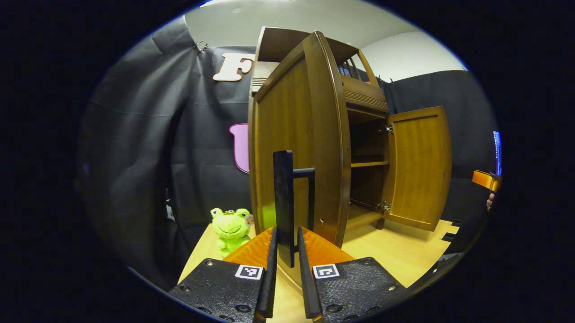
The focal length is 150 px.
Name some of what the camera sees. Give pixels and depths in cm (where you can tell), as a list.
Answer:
- table (404,260)
- green frog plush (232,226): 39.5 cm

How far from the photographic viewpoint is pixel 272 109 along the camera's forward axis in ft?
0.81

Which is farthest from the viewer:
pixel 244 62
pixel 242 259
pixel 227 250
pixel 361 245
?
pixel 244 62

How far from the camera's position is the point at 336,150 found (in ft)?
0.38

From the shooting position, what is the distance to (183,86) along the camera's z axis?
1.573 feet

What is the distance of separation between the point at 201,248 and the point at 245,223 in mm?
272

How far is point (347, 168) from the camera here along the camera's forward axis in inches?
4.45

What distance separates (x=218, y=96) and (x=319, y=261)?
86.7 centimetres

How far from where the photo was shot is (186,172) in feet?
1.88

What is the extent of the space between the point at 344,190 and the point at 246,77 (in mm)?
900

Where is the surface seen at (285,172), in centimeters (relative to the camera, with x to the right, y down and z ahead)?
(-0.1, 0.7, 11.1)

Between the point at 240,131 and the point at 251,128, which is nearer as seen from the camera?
the point at 251,128

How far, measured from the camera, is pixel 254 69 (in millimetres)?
328

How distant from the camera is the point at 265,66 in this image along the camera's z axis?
33.8cm

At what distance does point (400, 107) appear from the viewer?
94.2 cm

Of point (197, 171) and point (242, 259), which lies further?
point (197, 171)

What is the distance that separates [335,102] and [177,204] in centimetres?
75.0

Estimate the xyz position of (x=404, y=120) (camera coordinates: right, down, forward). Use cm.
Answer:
(44.5, -19.0, 38.3)
